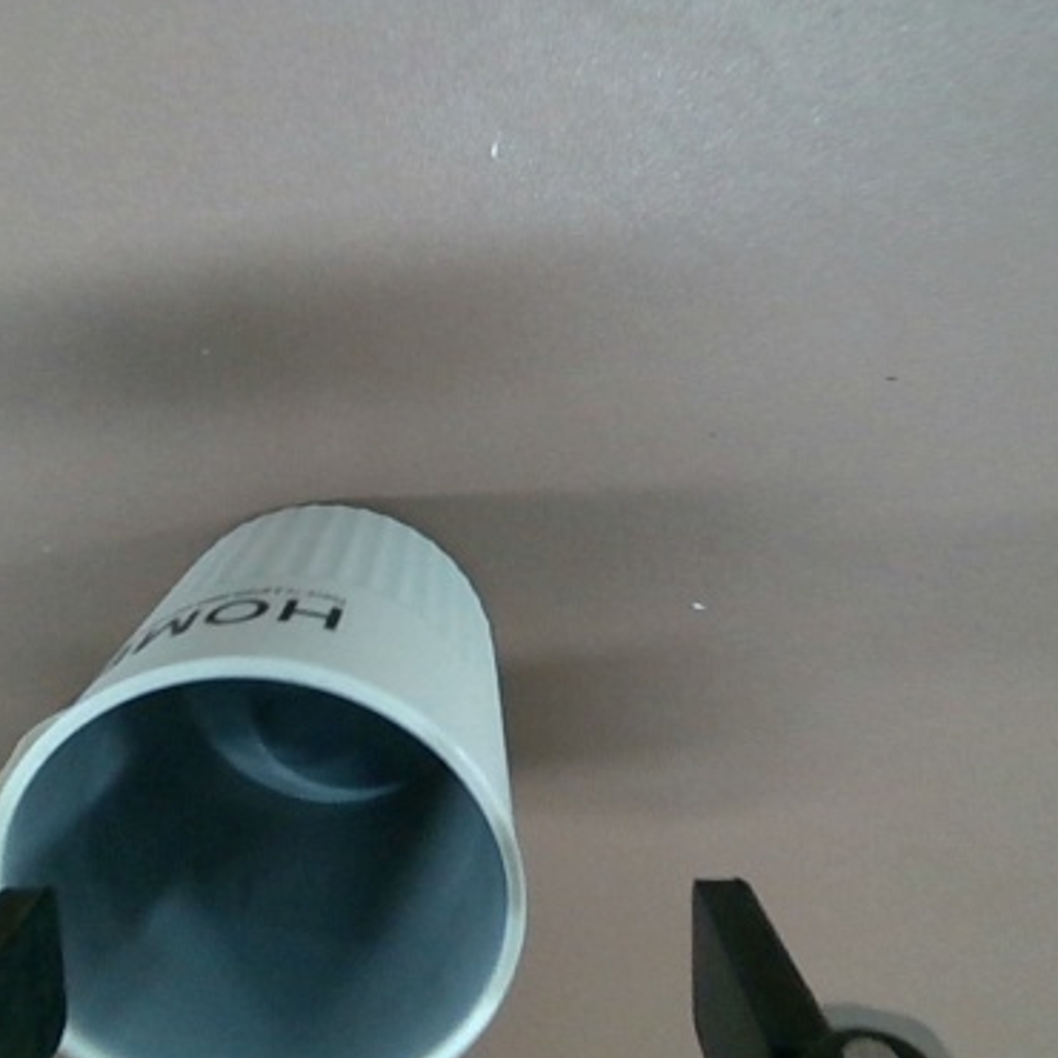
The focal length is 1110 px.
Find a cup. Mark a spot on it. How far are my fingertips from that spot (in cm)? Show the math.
Where the fingertips would meet: pixel (380, 902), depth ≈ 16.4 cm
Cup: pixel (264, 824), depth ≈ 25.0 cm
Forward = object depth - fingertip depth = 25.0 - 16.4 = 8.6 cm
Right of the fingertips ≈ -3.2 cm
Down from the fingertips ≈ 1.4 cm
Straight-line distance = √(forward² + right² + down²) = √(8.6² + (-3.2)² + 1.4²) = 9.3 cm
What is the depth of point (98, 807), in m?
0.201
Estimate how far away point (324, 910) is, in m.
0.222
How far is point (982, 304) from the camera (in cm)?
23.6
